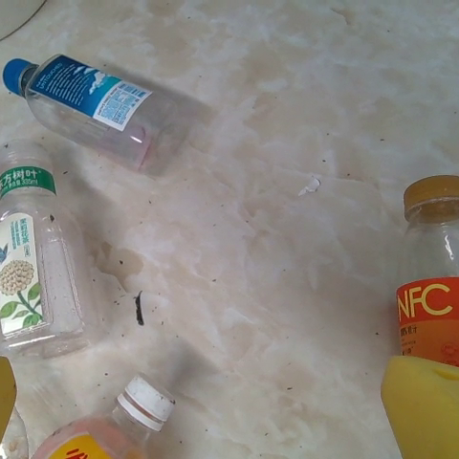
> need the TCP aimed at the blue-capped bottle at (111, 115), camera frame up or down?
Move the hand up.
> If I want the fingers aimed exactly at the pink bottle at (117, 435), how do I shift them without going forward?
Roughly 4.4cm left and 11.4cm down.
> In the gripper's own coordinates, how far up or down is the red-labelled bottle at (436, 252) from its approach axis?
It's 4.8cm down in the gripper's frame.
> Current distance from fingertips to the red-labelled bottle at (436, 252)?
Something like 22.5cm.
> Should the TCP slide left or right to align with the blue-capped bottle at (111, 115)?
Left, as far as I can tell.
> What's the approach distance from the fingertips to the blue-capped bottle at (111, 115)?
21.4cm ahead.
